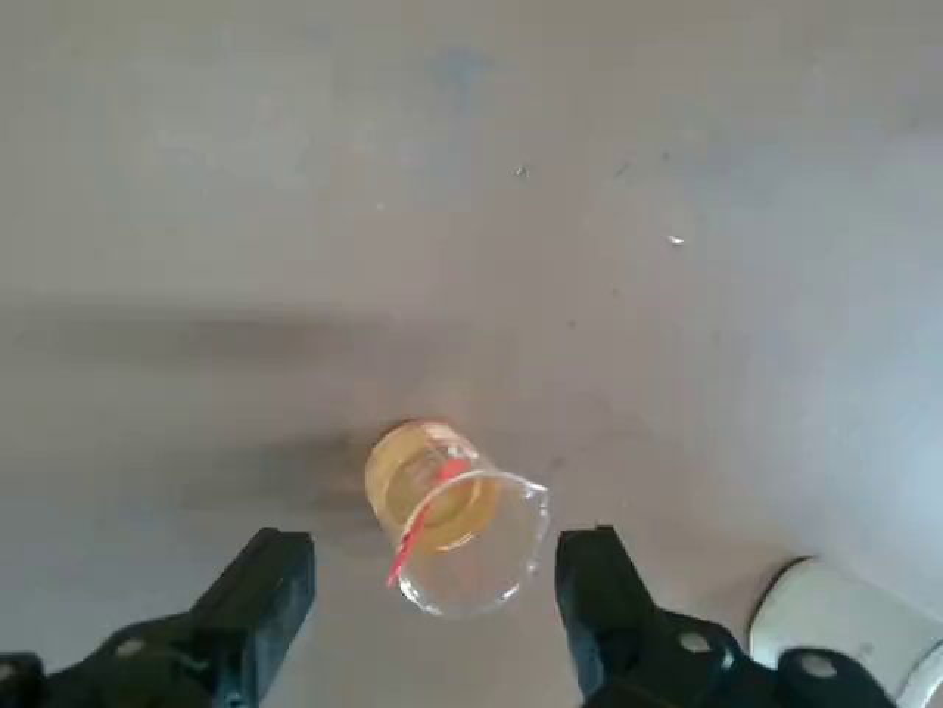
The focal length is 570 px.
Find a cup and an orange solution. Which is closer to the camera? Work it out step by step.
Cup: pixel (457, 524), depth ≈ 33.1 cm
Orange solution: pixel (422, 483), depth ≈ 28.5 cm
Compare the depths: 28.5 < 33.1
Answer: orange solution
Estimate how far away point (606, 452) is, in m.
0.41
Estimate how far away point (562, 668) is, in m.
0.44
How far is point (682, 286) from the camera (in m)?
0.40
